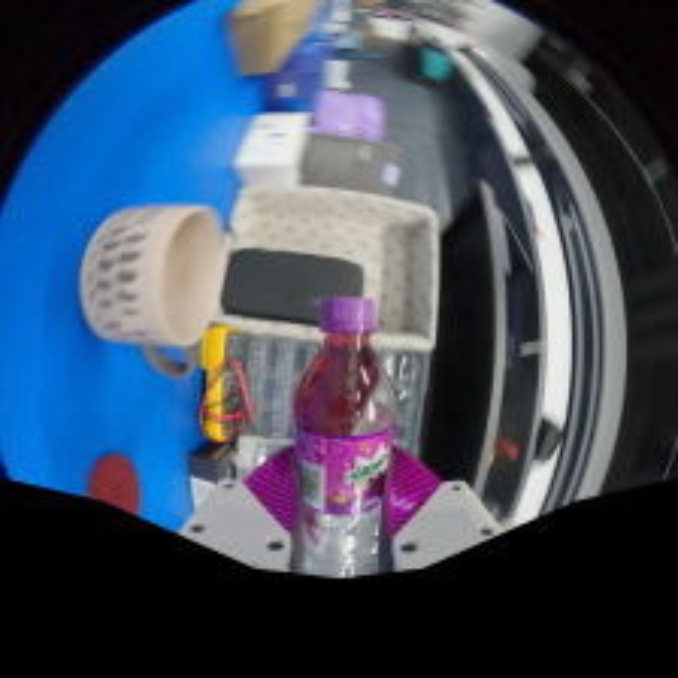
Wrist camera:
pixel (319,440) depth value: 11.0 cm
pixel (292,198) range from camera: 41.0 cm
camera range to pixel (470,219): 45.4 cm
camera range to pixel (267,143): 33.8 cm
direct distance pixel (470,219)–pixel (258,246): 42.3 cm
depth of pixel (174,522): 22.7 cm
farther from lens, pixel (476,455) or pixel (258,246): pixel (258,246)
